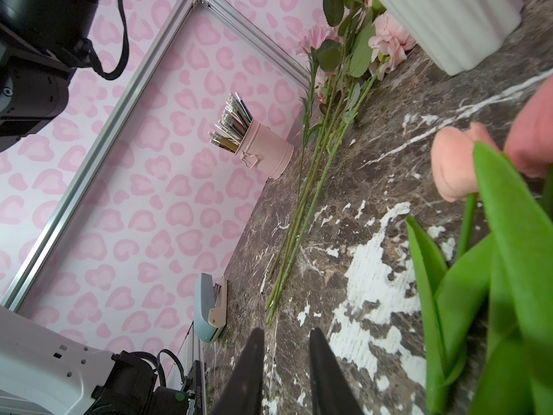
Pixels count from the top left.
Is the fingertip distance to the light blue stapler near x=209, y=296 shorter than 200 millimeters? Reply YES or NO. -> NO
what correction lines the end effector up with the white ribbed vase near x=460, y=30? horizontal and vertical -> Lining up the fingers on the white ribbed vase near x=460, y=30 means moving them 131 millimeters to the right and 122 millimeters up.
Tool tip moves 62 millimeters along its heading. Still short of the white ribbed vase near x=460, y=30 afterwards? Reply YES or NO. -> YES
